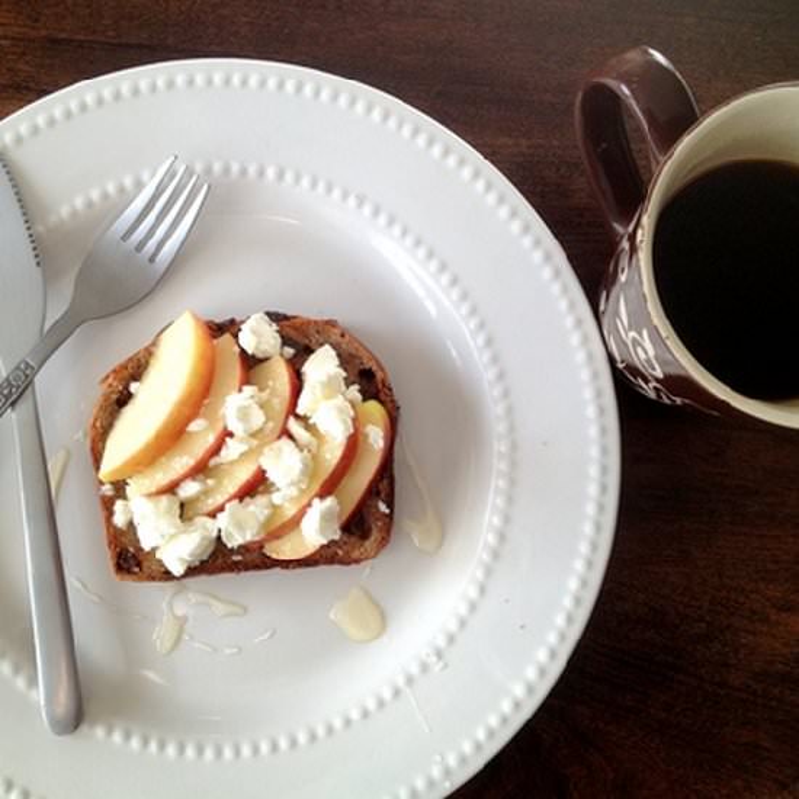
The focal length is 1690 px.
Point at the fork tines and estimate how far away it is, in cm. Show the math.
Location: (163, 211)
Endpoints: (137, 252), (191, 169)
Span in pixels = √((191 - 137)² + (252 - 169)²) = 99 px
Real span ≈ 3.4 cm
Depth = focal length × real span / span in pixels = 1690 × 3.4 / 99 = 58.0 cm
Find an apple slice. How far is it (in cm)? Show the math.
Location: (161, 400)
Endpoints: (112, 481), (205, 324)
Span in pixels = √((205 - 112)² + (481 - 324)²) = 182 px
Real span ≈ 6.1 cm
Depth = focal length × real span / span in pixels = 1690 × 6.1 / 182 = 56.6 cm
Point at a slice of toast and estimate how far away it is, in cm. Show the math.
Location: (246, 557)
Endpoints: (103, 513), (397, 408)
Span in pixels = √((397 - 103)² + (513 - 408)²) = 312 px
Real span ≈ 10.7 cm
Depth = focal length × real span / span in pixels = 1690 × 10.7 / 312 = 58.0 cm
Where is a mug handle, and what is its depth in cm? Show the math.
Location: (610, 134)
Endpoints: (615, 236), (651, 48)
Span in pixels = √((651 - 615)² + (236 - 48)²) = 191 px
Real span ≈ 5.9 cm
Depth = focal length × real span / span in pixels = 1690 × 5.9 / 191 = 52.2 cm
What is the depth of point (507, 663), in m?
0.57
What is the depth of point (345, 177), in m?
0.58
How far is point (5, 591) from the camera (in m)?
0.57
